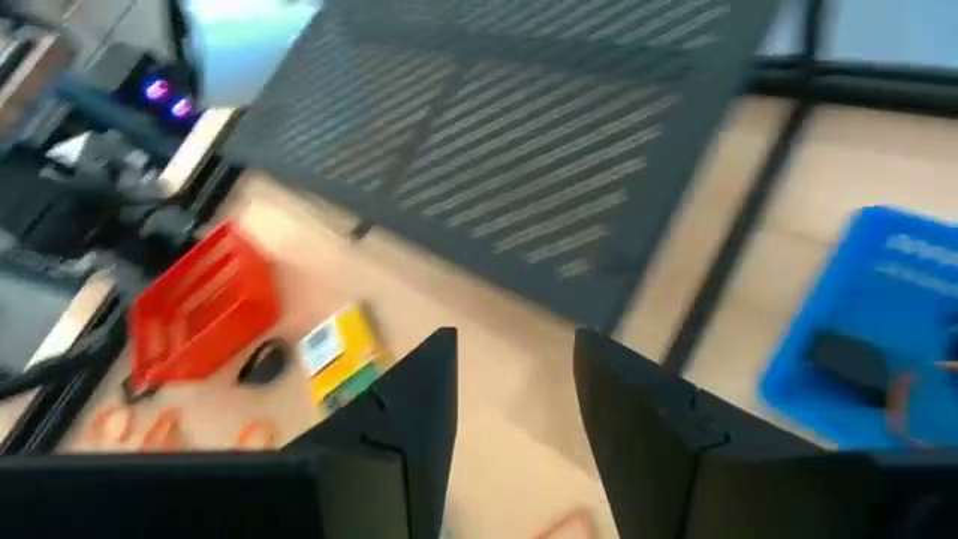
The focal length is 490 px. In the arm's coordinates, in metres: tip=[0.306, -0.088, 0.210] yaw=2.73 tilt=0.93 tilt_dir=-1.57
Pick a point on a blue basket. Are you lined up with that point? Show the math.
Blue basket: pixel (883, 298)
Spot straight below the gripper: (674, 450)
Error right in the image ≈ 0.122 m
Error up in the image ≈ 0.072 m
Image right, in the arm's axes = (cos(yaw), sin(yaw)) = (cos(2.73), sin(2.73)) = (-0.916, 0.400)
Image up, in the arm's axes = (-sin(yaw), cos(yaw)) = (-0.400, -0.916)
Move = error right * image right + error up * image up = 0.122 * (-0.916, 0.400) + 0.072 * (-0.400, -0.916) = (-0.141, -0.017) m
Target = tip + move = (0.306, -0.088) + (-0.141, -0.017) = (0.165, -0.105) m
Distance to move = sqrt((-0.141)^2 + (-0.017)^2) = 0.142 m
Lined up (within 0.02 m)? 0.142 >= 0.02, so no
